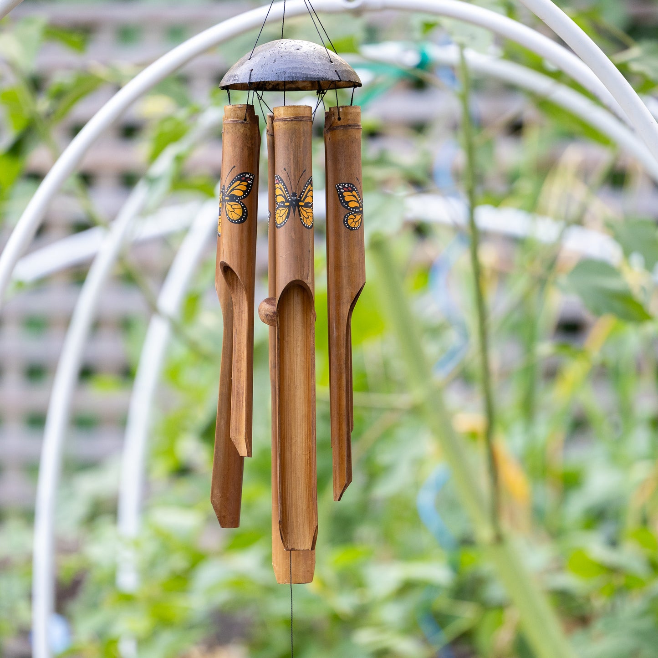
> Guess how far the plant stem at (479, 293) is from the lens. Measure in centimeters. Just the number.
140.8
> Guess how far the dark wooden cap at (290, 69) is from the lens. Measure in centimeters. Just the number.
85.1
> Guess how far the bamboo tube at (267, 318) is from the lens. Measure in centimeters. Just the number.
92.1
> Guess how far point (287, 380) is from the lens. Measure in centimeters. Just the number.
92.3
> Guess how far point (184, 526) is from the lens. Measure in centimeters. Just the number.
190.0
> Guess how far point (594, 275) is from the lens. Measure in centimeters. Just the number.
142.0
